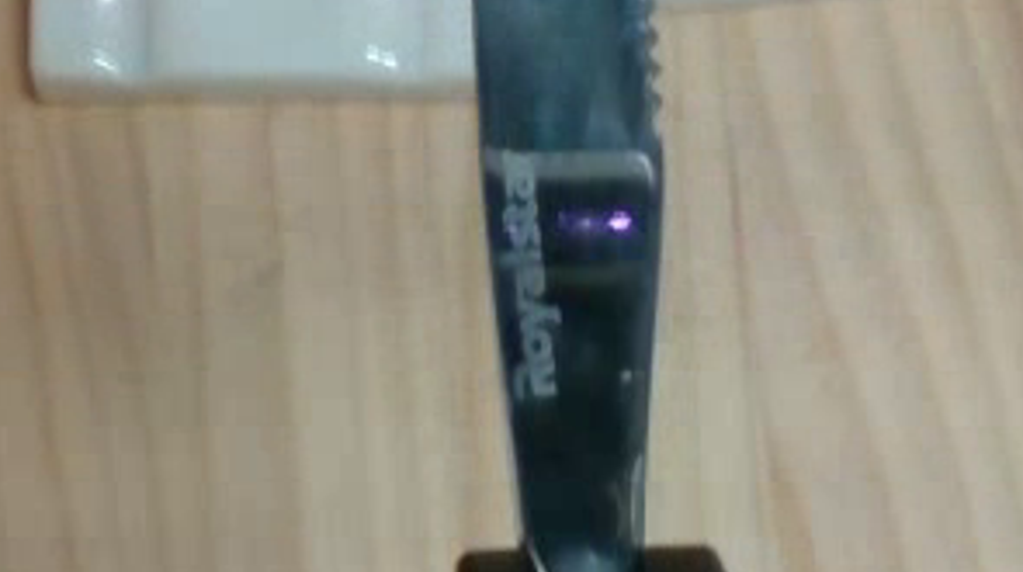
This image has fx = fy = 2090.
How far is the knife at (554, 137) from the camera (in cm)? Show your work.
True size ≈ 1.5 cm
Opposite edges: (481, 141), (658, 132)
Size in pixels = √((658 − 481)² + (141 − 132)²) = 177 px
Depth = focal length × true size / size in pixels = 2090 × 1.5 / 177 = 17.7 cm
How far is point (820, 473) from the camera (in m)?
0.421
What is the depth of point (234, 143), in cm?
45.1
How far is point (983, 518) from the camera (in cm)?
41.5
